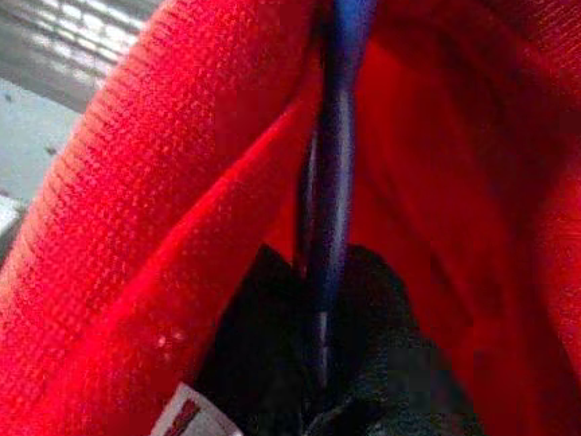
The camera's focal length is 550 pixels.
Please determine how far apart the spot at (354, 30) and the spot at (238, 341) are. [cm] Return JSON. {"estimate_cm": 3.9}
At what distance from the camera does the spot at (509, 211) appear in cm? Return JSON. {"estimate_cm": 10.3}
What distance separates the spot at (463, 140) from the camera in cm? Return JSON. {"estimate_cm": 10.1}
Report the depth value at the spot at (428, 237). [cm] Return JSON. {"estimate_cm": 11.9}
